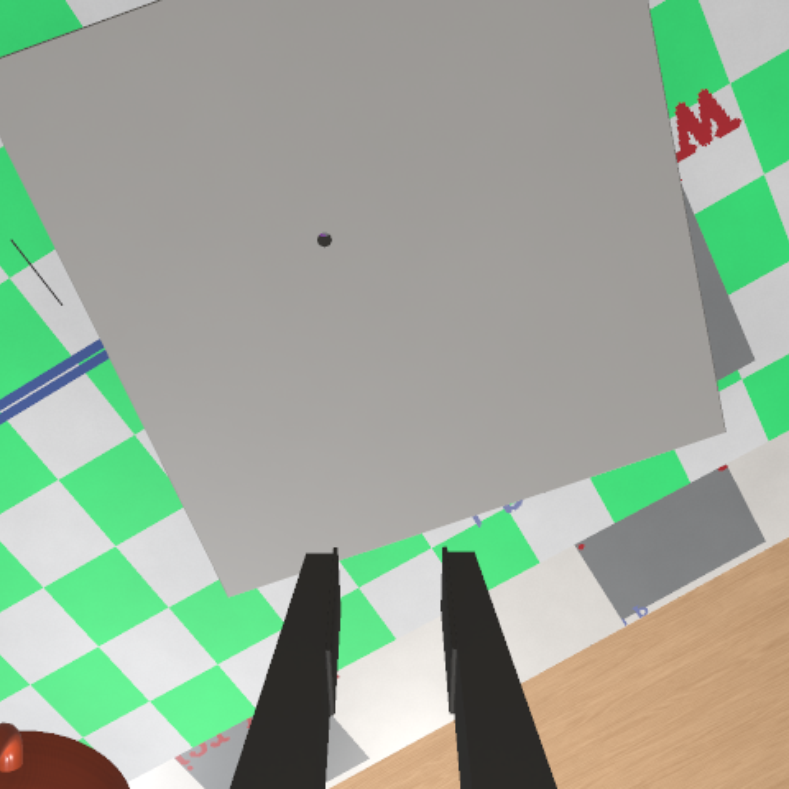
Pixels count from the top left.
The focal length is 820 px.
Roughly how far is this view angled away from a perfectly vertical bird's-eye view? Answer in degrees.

23 deg

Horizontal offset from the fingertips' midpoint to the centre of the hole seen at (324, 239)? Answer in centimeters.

3.8 cm

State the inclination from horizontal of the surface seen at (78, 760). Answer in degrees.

86 deg

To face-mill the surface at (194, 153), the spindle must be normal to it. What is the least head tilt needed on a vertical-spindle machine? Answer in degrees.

0 deg

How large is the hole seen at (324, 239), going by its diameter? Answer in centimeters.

0.5 cm

